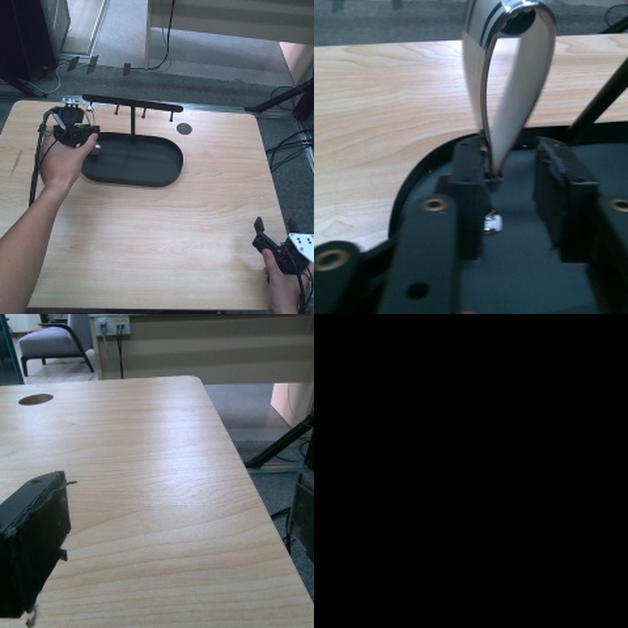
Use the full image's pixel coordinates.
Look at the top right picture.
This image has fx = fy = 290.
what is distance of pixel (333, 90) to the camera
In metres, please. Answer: 0.269 metres
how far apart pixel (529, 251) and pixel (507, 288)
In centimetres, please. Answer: 3.2 centimetres
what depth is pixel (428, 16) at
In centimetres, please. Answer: 134.2 centimetres
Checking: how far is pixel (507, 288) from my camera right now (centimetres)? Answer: 20.2 centimetres
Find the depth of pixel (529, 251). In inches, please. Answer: 8.5 inches
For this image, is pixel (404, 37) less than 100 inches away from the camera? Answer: Yes
